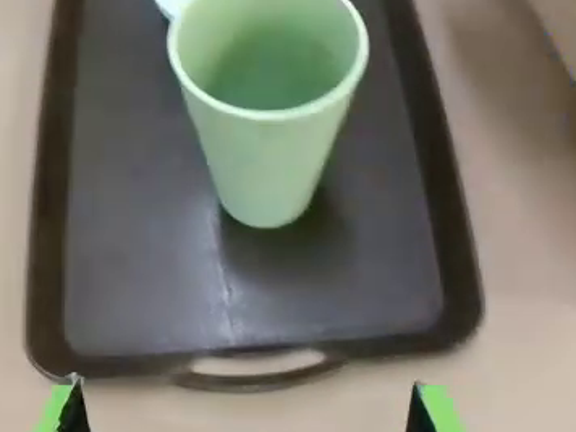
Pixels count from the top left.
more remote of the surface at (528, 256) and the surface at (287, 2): the surface at (528, 256)
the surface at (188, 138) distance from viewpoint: 41.0 cm
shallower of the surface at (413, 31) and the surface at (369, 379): the surface at (369, 379)
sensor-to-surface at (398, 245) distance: 38.5 cm
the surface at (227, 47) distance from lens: 30.1 cm
